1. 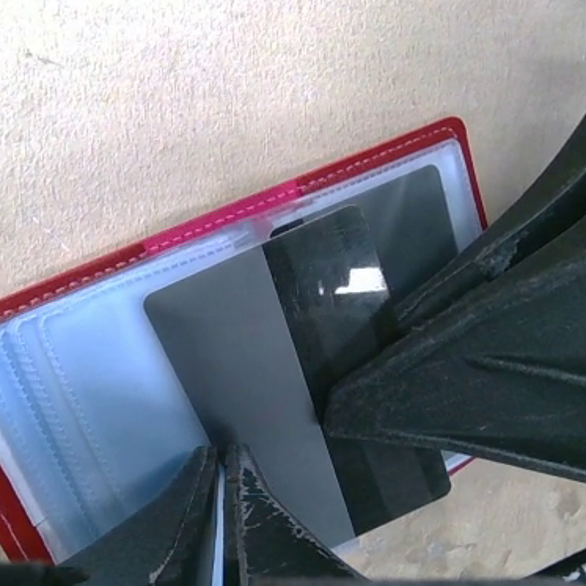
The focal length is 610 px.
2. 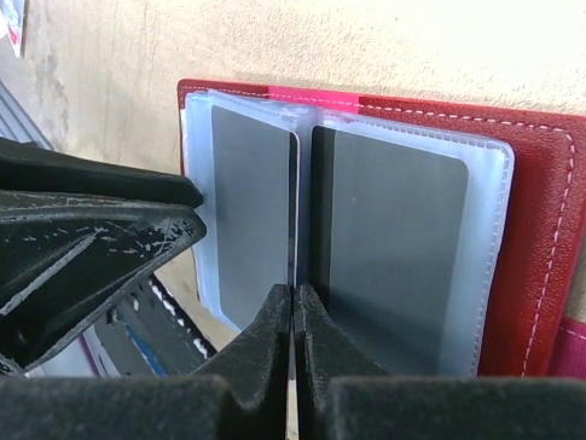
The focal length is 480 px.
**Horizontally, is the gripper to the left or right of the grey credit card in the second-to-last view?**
left

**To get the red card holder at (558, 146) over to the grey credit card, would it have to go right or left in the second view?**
left

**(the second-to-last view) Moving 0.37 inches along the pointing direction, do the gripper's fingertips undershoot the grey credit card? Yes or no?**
yes

